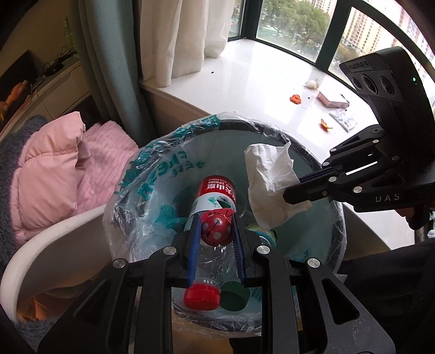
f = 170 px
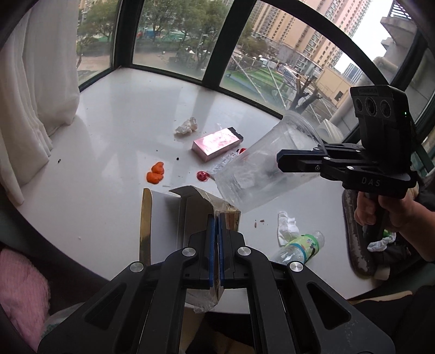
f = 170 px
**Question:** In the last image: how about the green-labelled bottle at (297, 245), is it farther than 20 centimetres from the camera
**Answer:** Yep

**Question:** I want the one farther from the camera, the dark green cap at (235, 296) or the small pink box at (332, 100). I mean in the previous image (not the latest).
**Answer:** Farther: the small pink box

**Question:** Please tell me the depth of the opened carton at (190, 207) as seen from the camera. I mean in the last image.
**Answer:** Somewhere near 11.8 centimetres.

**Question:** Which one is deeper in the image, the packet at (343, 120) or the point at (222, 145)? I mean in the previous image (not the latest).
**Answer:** The more distant is the packet at (343, 120).

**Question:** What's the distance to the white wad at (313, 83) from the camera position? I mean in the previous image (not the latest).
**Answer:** Roughly 48.6 centimetres from the viewpoint.

